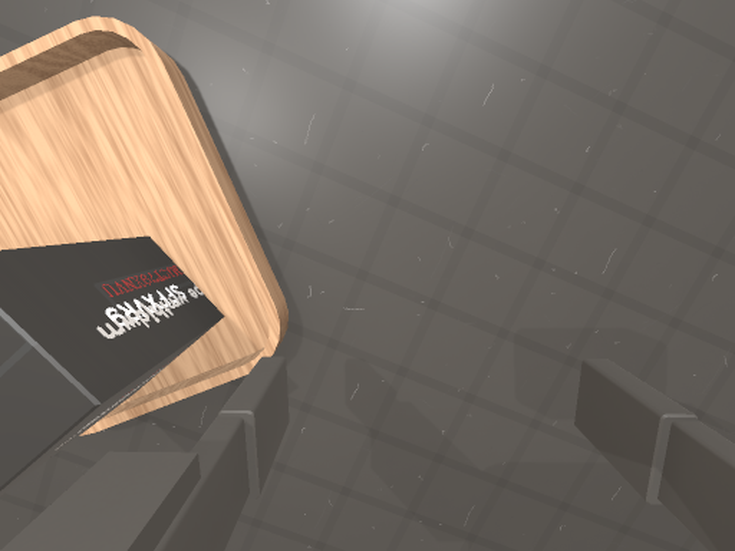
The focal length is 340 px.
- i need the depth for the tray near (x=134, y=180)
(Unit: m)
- 0.161 m.
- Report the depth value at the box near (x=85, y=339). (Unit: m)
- 0.101 m.
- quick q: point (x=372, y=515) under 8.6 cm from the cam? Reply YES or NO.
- NO.
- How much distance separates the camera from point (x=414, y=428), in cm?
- 18.7 cm.
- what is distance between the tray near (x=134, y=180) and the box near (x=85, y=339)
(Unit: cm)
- 9.2 cm.
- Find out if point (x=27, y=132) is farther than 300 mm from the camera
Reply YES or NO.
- NO.
